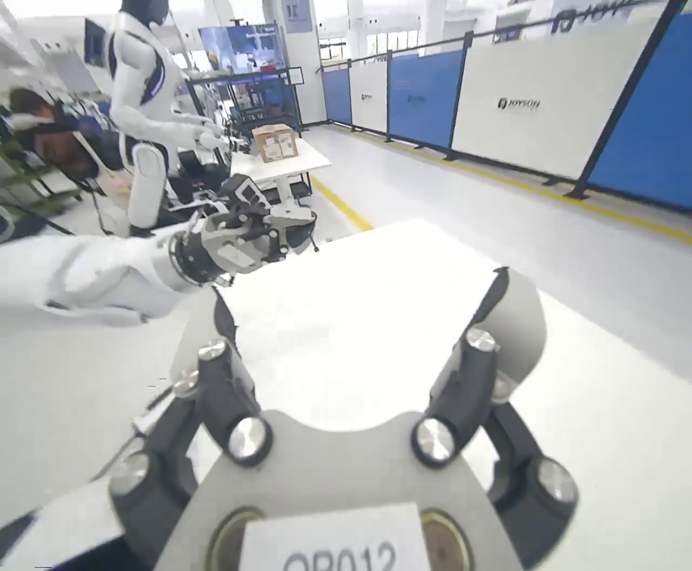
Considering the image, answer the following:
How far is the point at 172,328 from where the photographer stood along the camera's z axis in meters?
1.338

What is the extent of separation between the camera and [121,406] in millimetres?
1045

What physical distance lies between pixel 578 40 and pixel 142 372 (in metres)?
3.259

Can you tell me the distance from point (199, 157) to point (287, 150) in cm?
144.0

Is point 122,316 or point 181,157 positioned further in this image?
point 181,157

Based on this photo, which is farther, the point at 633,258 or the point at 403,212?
the point at 403,212

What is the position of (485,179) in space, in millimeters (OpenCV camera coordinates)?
(1243, -854, 2230)

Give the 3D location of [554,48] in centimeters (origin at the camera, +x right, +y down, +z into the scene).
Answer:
(145.0, -159.5, 172.2)

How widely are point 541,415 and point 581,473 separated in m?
0.057

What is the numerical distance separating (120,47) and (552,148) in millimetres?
2739

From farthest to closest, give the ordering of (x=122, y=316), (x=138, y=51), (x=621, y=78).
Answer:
(x=621, y=78) > (x=138, y=51) > (x=122, y=316)

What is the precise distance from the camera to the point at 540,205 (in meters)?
1.808

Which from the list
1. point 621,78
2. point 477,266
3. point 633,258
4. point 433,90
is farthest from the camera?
point 433,90

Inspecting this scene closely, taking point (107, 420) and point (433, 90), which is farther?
point (433, 90)

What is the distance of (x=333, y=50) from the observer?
4.629 m

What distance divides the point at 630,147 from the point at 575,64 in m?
0.678

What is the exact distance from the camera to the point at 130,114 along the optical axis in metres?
0.987

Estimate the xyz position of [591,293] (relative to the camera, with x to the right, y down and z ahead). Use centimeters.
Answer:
(116.2, 9.9, 117.5)

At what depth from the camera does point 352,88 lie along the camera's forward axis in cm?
399.4

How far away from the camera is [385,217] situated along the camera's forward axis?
189.7cm

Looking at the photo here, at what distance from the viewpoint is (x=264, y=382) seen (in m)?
0.348

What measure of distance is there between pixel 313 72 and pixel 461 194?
4391mm

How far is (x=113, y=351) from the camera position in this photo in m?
1.270
